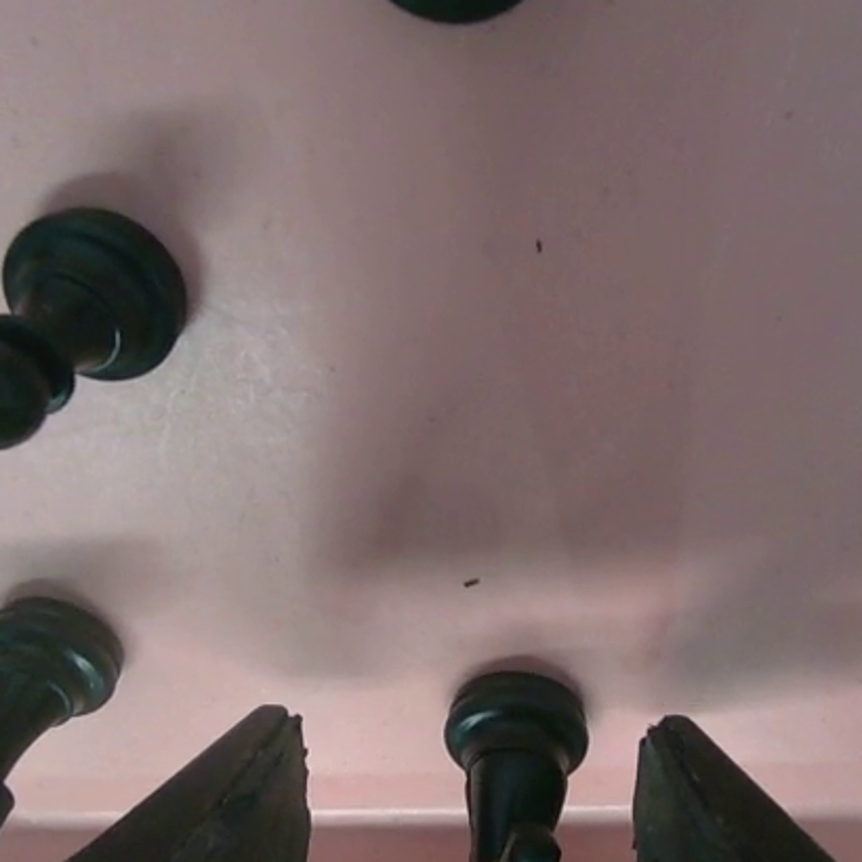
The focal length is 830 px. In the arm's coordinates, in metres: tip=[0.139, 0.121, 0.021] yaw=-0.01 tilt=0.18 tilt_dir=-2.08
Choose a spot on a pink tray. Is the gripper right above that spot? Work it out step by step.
Pink tray: at (659, 301)
Where the gripper would land: (478, 759)
Offset right in the picture ≈ 0.015 m
Offset up in the picture ≈ 0.052 m
Picture right, in the arm's axes = (cos(yaw), sin(yaw)) = (cos(-0.01), sin(-0.01)) = (1.000, -0.010)
Picture up, in the arm's axes = (-sin(yaw), cos(yaw)) = (0.010, 1.000)
Move = offset right * picture right + offset up * picture up = 0.015 * (1.000, -0.010) + 0.052 * (0.010, 1.000) = (0.016, 0.052) m
Target = tip + move = (0.139, 0.121) + (0.016, 0.052) = (0.155, 0.173) m
Length of the move = sqrt(0.016^2 + 0.052^2) = 0.054 m
Lined up (within 0.02 m)? 0.054 >= 0.02, so no
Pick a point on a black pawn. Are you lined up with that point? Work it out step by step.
Black pawn: at (97, 299)
Where the gripper would land: (478, 759)
Offset right in the picture ≈ -0.032 m
Offset up in the picture ≈ 0.055 m
Picture right, in the arm's axes = (cos(yaw), sin(yaw)) = (cos(-0.01), sin(-0.01)) = (1.000, -0.010)
Picture up, in the arm's axes = (-sin(yaw), cos(yaw)) = (0.010, 1.000)
Move = offset right * picture right + offset up * picture up = -0.032 * (1.000, -0.010) + 0.055 * (0.010, 1.000) = (-0.031, 0.055) m
Target = tip + move = (0.139, 0.121) + (-0.031, 0.055) = (0.108, 0.176) m
Length of the move = sqrt((-0.031)^2 + 0.055^2) = 0.063 m
Lined up (within 0.02 m)? 0.063 >= 0.02, so no
